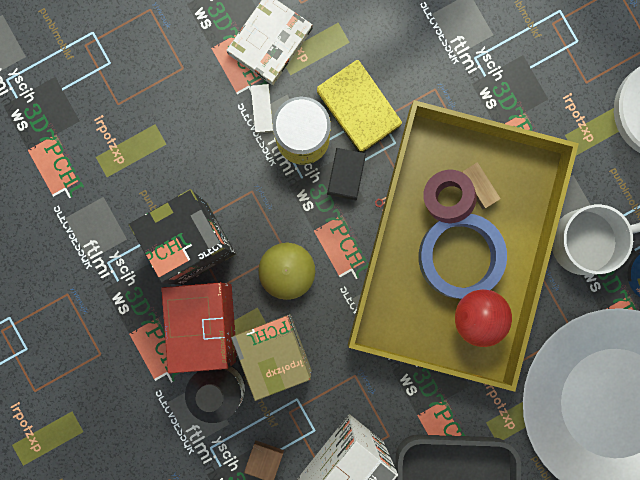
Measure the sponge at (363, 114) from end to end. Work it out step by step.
Actual span: about 9.6 cm
Edge pixels: (336, 74), (381, 139)
Span in pixels = sqrt((381 - 336)^2 + (139 - 74)^2) = 79 px
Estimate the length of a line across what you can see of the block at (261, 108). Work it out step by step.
Actual span: about 5.9 cm
Edge pixels: (259, 85), (264, 132)
Span in pixels = sqrt((264 - 259)^2 + (132 - 85)^2) = 47 px
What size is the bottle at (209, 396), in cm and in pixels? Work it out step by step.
Actual span: about 6.9 cm
Edge pixels: (185, 400), (244, 391)
Span in pixels = sqrt((244 - 185)^2 + (400 - 391)^2) = 60 px
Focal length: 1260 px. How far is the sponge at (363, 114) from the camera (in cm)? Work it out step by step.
Depth = focal length * actual span / span in pixels = 1260 * 9.6 / 79 = 153.1 cm
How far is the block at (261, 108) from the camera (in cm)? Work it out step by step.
Depth = focal length * actual span / span in pixels = 1260 * 5.9 / 47 = 158.2 cm
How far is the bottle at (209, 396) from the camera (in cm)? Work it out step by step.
Depth = focal length * actual span / span in pixels = 1260 * 6.9 / 60 = 144.9 cm
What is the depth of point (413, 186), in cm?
155.1
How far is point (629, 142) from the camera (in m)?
1.541
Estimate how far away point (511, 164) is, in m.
1.552
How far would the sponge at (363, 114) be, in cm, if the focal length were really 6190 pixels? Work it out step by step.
Depth = focal length * actual span / span in pixels = 6190 * 9.6 / 79 = 752.2 cm
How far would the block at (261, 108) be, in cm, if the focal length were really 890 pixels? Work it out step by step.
Depth = focal length * actual span / span in pixels = 890 * 5.9 / 47 = 111.7 cm
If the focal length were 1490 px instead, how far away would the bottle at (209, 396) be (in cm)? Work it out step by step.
Depth = focal length * actual span / span in pixels = 1490 * 6.9 / 60 = 171.3 cm
